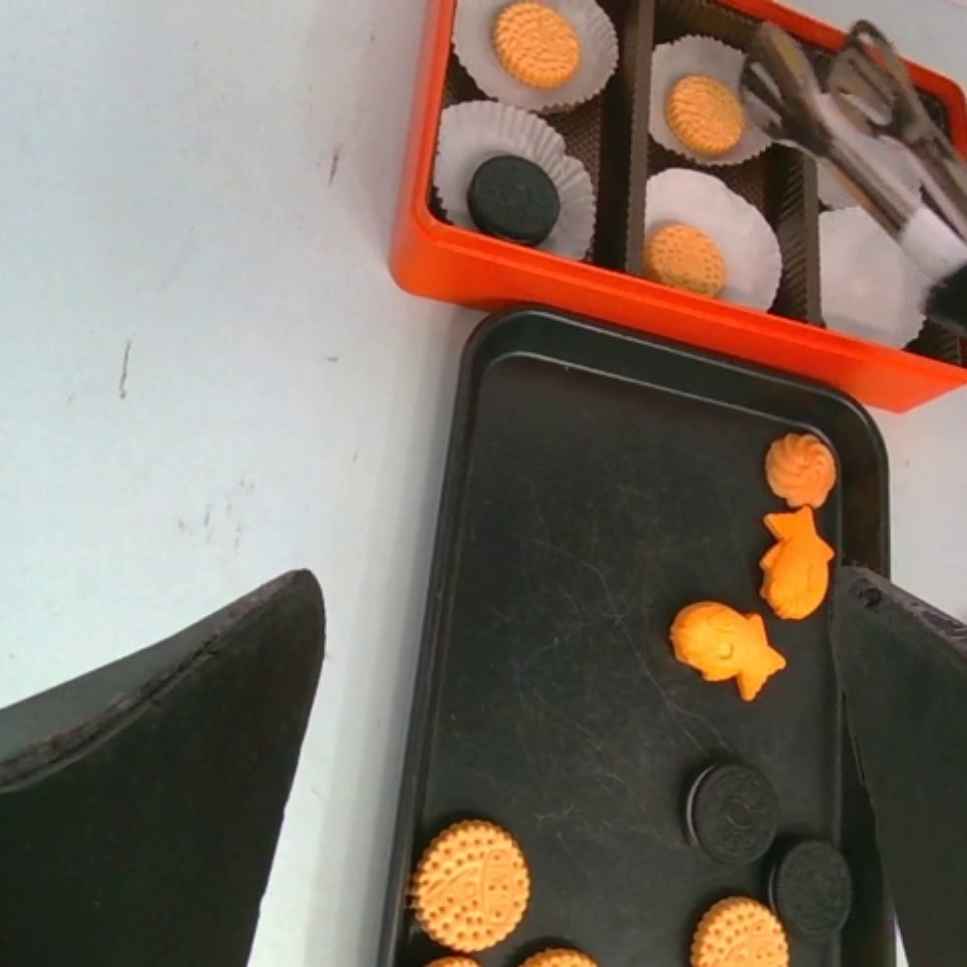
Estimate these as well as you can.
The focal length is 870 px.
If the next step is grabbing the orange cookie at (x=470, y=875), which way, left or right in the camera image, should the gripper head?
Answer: left
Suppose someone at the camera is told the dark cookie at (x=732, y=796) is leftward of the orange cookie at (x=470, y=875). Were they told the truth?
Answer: no
